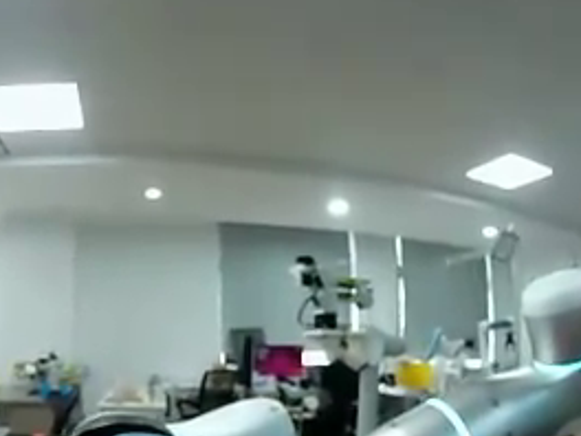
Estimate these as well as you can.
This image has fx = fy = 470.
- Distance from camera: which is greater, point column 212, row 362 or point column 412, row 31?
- Point column 212, row 362 lies farther out.
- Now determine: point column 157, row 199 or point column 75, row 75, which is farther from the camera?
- Point column 157, row 199 sits farther back.
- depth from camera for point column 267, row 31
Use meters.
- I'd say 2.23 metres.
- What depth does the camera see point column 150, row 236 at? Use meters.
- The camera is 4.89 metres from point column 150, row 236.
